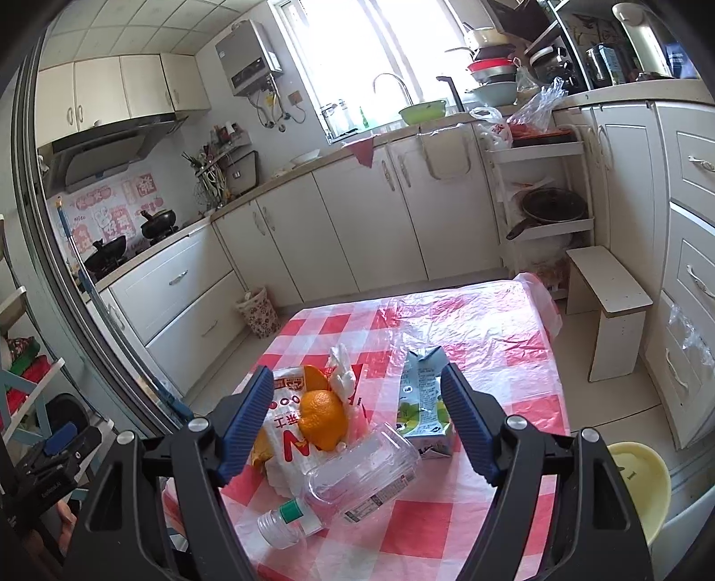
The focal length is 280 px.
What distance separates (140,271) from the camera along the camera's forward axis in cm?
101.1

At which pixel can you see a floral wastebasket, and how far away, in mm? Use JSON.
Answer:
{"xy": [259, 313], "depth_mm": 1506}

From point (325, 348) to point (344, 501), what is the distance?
0.312 m

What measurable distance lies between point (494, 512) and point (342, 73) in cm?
199.5

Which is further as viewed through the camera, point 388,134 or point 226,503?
point 388,134

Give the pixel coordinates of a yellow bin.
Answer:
(639, 481)

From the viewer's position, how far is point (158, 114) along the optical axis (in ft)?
3.558

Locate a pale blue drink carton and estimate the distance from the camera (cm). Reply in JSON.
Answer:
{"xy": [422, 398], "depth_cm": 27.3}

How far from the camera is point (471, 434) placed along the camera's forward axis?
0.078 meters

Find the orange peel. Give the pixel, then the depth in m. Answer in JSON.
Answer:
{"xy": [323, 418], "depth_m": 0.273}

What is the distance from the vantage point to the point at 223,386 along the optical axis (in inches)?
49.04

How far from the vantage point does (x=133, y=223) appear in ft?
4.512

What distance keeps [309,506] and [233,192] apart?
202.4 cm

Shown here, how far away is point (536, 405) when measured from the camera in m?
0.231

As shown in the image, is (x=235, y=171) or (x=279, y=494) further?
(x=235, y=171)

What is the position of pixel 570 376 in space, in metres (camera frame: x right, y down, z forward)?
(0.640, 0.232, 0.621)

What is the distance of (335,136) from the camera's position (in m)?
1.580

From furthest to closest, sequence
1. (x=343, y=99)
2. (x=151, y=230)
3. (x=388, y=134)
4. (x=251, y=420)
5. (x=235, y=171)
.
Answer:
(x=235, y=171), (x=343, y=99), (x=151, y=230), (x=388, y=134), (x=251, y=420)

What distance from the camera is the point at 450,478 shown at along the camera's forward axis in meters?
0.208

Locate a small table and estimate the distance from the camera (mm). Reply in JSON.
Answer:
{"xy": [452, 519], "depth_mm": 170}

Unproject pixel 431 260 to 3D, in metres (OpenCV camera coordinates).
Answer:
(0.335, -0.181, 1.229)

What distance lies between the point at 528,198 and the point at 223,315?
164.3 cm

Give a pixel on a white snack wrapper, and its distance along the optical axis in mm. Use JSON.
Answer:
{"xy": [286, 431], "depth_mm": 261}
